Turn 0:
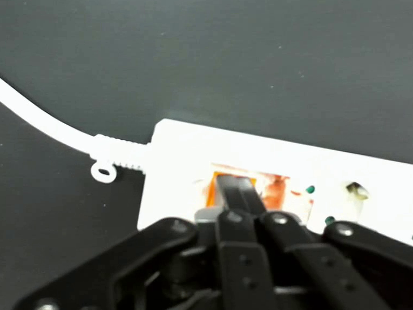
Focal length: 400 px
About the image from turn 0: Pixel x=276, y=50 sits 20 cm from the camera.
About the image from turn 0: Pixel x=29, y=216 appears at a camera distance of 22 cm.
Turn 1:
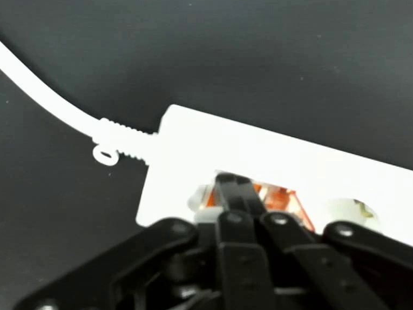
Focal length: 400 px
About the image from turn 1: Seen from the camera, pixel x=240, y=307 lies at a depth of 8 cm.
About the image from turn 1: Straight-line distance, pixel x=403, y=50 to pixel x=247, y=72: 7 cm.
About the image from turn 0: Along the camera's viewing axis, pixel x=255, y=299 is 8 cm out.
